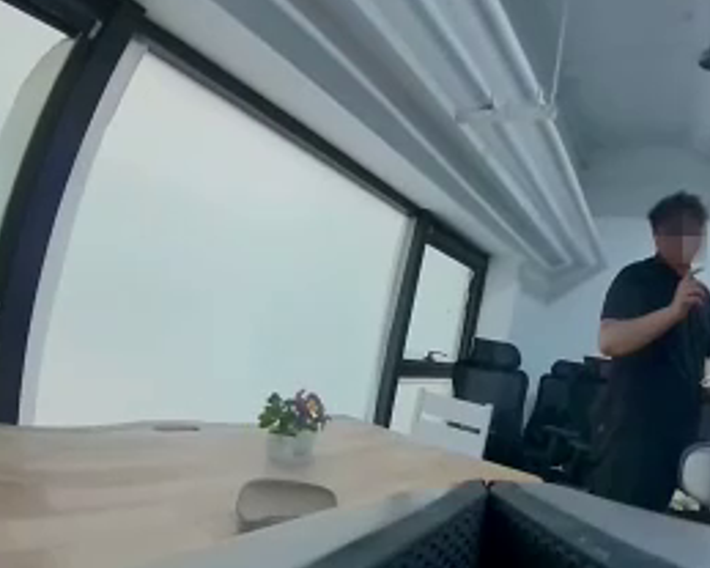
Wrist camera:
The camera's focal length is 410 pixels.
Prompt: i need the depth for the surface at (396,284)
[m] Just the number.
Response: 2.26

Prompt: Tell me the distance from the viewpoint to the surface at (209,207). [m] Just the number.
Response: 1.46

Prompt: What is the true 3D distance from the surface at (527,31) to the surface at (157,26), in m? Just the number.
Response: 2.12

Prompt: Please identify which of the surface at (453,201) and the surface at (228,231) is nearest the camera.
Response: surface at (228,231)

Prompt: Depth to the surface at (527,31), please. [m] Just the number.
Response: 2.19

Prompt: ok so the surface at (154,476) and the surface at (157,26), which one is further away from the camera in this shot
Response: surface at (157,26)

Prompt: Judging from the image, how far is the surface at (209,207) from the surface at (228,231), in m? Just the number.
Response: 0.11

